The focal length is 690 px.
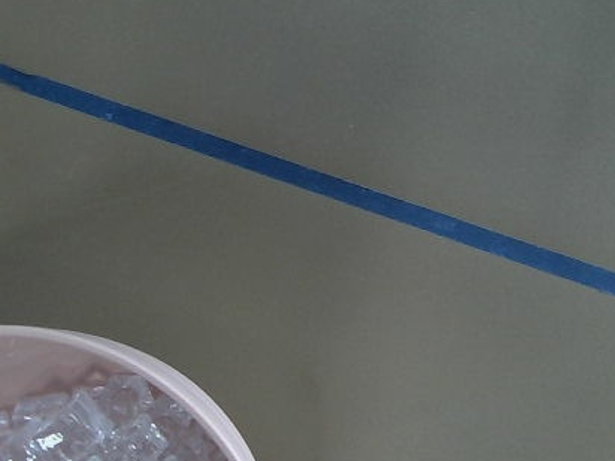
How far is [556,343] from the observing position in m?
0.318

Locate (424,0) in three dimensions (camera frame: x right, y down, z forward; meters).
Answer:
(0.054, -0.105, 0.323)

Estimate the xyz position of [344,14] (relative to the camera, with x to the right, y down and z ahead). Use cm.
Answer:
(1.7, -10.0, 32.7)

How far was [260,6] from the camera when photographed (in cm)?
33.0

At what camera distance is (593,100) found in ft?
1.035

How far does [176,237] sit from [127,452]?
102 millimetres

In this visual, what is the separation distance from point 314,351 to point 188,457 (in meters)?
0.075

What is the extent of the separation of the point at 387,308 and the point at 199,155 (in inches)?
4.54

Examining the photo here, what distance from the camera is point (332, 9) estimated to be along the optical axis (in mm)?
327

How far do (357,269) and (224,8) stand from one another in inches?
5.41

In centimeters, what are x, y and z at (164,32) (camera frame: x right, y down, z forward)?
(-6.7, -9.3, 33.5)

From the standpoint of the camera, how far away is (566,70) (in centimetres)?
31.7

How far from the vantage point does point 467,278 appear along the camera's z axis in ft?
1.055

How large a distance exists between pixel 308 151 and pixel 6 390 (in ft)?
0.579

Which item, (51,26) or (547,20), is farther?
(51,26)

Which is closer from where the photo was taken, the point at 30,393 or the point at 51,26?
the point at 30,393

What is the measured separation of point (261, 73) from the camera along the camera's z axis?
1.084ft

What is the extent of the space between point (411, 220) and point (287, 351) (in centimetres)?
8.6

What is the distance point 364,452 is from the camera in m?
0.327

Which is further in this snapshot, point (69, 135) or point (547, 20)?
point (69, 135)

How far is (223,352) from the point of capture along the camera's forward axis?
333mm
